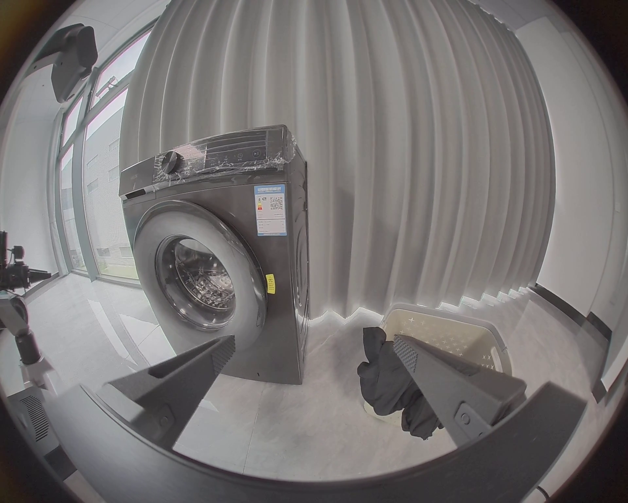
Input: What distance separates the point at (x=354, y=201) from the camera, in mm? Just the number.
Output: 727
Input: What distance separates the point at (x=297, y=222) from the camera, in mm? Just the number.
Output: 458
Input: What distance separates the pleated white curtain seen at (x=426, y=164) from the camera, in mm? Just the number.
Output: 690
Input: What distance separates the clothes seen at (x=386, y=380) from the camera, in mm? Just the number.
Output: 294
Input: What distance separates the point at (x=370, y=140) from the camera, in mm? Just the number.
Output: 690
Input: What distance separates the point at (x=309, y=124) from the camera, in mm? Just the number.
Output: 629
